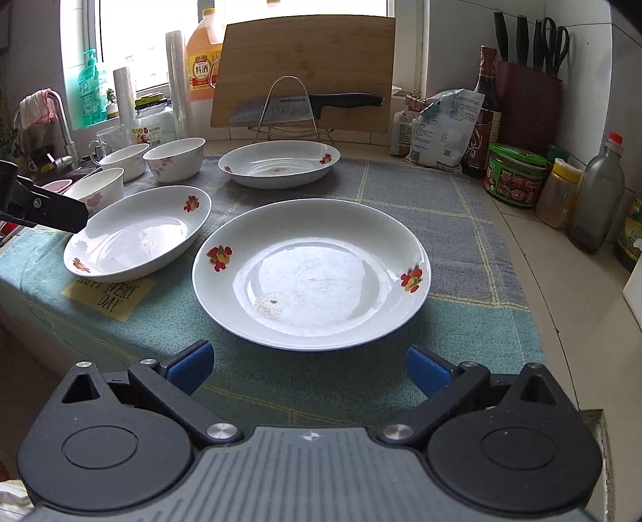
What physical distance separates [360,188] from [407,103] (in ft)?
0.828

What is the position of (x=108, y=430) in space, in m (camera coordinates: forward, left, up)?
(0.046, 0.043, -0.033)

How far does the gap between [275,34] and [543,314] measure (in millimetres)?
626

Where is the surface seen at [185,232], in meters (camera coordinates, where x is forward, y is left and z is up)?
(0.301, 0.136, 0.045)

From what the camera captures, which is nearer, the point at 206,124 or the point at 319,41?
the point at 319,41

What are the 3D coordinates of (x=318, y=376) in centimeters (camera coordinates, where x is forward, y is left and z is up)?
(17.8, -0.5, -6.3)

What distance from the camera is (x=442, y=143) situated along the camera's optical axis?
0.431 m

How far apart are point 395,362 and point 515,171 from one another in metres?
0.352

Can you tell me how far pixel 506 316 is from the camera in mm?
206

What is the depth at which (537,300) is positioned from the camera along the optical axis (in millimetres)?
222

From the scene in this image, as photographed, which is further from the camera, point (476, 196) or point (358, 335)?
point (476, 196)

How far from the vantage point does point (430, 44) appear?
41.1 cm

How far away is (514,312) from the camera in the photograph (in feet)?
0.680

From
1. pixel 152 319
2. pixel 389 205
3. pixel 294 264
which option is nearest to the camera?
pixel 152 319

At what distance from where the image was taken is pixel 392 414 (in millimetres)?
156

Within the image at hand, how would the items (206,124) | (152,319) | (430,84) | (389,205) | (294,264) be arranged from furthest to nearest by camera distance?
(206,124) > (430,84) > (389,205) > (294,264) > (152,319)

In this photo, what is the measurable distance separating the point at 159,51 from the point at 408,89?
751 millimetres

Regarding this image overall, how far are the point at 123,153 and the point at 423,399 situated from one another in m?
0.646

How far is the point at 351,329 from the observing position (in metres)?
0.193

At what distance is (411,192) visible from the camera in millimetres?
385

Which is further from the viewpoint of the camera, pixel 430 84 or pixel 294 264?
pixel 430 84

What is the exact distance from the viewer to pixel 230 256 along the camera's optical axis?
0.819ft

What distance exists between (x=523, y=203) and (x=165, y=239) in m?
0.487
